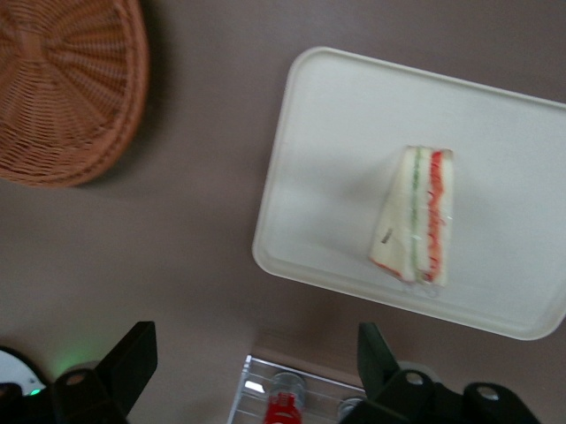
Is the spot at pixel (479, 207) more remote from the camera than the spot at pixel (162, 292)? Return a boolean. false
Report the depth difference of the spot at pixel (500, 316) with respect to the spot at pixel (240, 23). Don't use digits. seven centimetres
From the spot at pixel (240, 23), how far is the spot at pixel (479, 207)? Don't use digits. thirty-two centimetres
